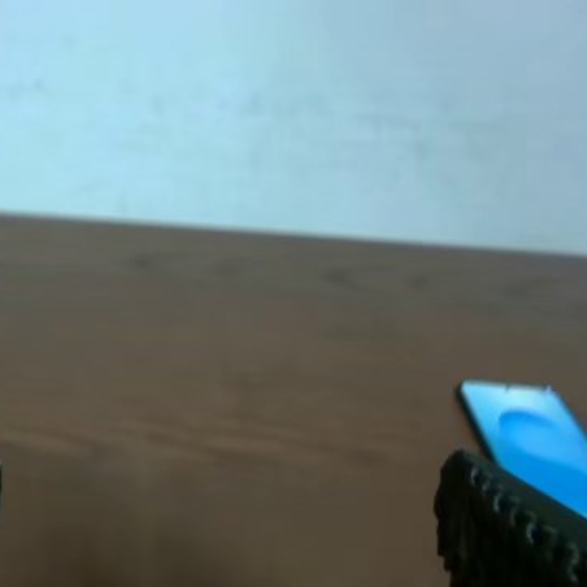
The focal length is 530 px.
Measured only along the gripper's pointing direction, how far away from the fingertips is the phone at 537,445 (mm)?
About 196 mm.

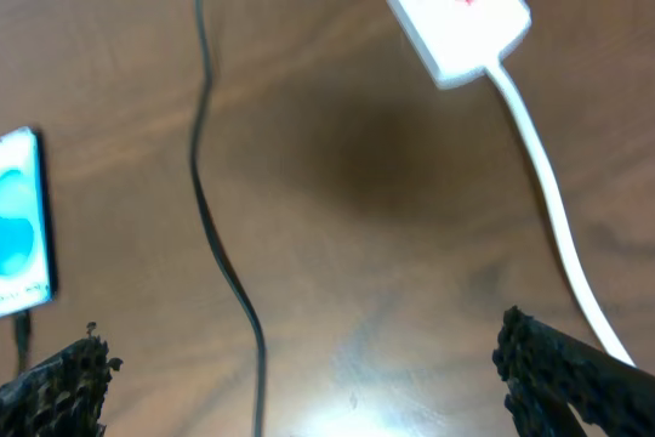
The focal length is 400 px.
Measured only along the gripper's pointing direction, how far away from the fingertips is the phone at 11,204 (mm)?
About 241 mm.

